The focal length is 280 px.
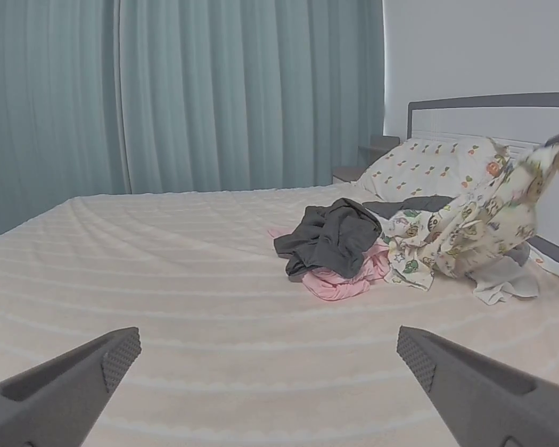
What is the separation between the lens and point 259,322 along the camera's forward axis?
0.490 m

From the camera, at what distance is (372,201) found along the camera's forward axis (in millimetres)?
1077

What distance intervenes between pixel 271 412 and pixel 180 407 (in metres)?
0.119

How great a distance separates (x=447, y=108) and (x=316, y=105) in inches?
32.05

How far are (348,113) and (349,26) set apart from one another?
57.3cm

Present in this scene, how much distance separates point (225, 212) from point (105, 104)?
1092 millimetres

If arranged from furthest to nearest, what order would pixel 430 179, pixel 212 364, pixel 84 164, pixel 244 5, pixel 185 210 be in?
pixel 84 164 > pixel 244 5 > pixel 185 210 > pixel 430 179 > pixel 212 364

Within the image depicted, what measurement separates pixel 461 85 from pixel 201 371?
1.345 m

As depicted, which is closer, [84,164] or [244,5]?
[244,5]

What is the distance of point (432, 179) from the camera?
0.946 m

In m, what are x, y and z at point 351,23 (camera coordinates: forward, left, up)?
(1.473, -0.480, 1.274)

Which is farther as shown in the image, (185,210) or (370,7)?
(370,7)

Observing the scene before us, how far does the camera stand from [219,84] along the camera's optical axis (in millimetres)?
1471

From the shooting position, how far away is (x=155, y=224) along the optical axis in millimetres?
972

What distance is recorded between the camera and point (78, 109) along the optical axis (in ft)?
4.462

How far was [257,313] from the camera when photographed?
0.515 m

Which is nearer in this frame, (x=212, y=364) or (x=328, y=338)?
(x=212, y=364)

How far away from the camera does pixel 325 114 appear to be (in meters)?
1.679

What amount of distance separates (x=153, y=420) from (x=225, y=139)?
59.59 inches

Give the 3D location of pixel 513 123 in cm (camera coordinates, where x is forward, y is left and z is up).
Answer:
(71.8, -78.8, 31.3)

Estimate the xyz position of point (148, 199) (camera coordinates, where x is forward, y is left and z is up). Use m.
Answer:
(1.307, 0.661, 0.112)

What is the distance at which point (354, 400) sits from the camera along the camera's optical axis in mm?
332

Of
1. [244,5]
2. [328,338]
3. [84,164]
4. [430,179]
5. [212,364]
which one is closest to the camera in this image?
[212,364]
